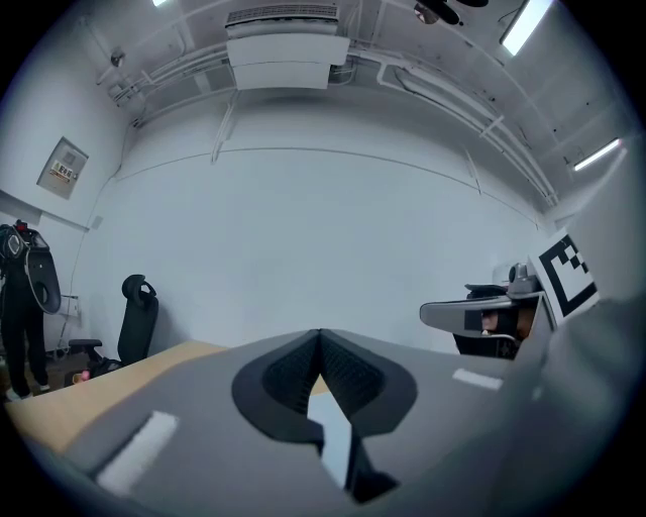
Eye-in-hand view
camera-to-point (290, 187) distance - 0.92 m
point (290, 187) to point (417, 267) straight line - 0.99 m
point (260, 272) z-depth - 0.82 m
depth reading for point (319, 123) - 1.07 m
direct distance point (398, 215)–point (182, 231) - 1.47 m
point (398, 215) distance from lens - 0.96 m
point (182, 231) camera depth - 0.80 m
